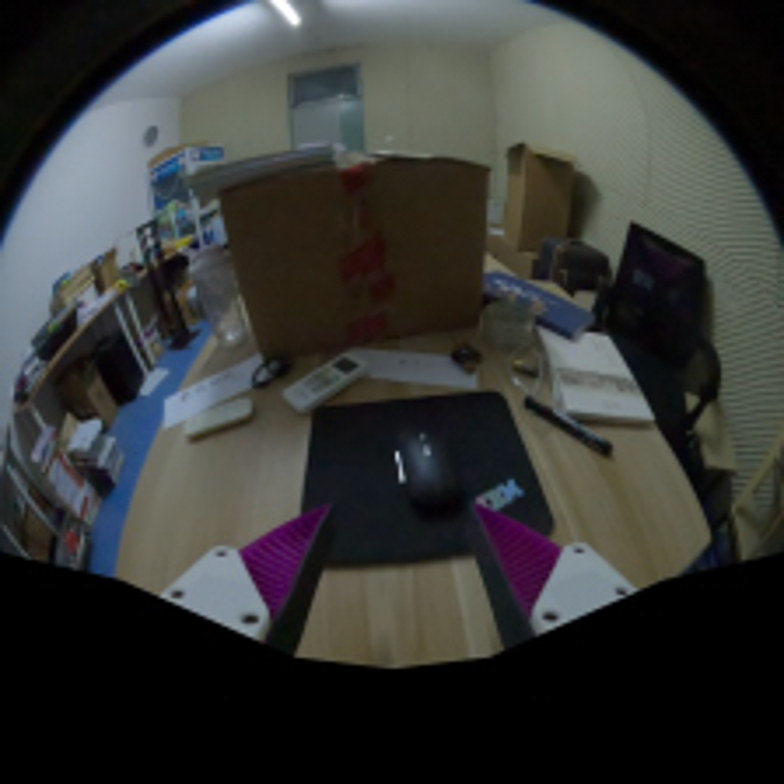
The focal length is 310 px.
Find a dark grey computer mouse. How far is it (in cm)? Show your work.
Position in the image: (428, 474)
Opposite edges: (404, 478), (451, 463)
Span in pixels = √((451 − 404)² + (478 − 463)²) = 49 px
Real span ≈ 4.8 cm
Depth = focal length × real span ÷ span in pixels = 310 × 4.8 ÷ 49 = 30.4 cm
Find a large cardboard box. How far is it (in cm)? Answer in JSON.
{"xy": [323, 260], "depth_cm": 41.6}
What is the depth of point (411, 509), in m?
0.292
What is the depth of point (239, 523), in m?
0.284
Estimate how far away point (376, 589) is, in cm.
23.5
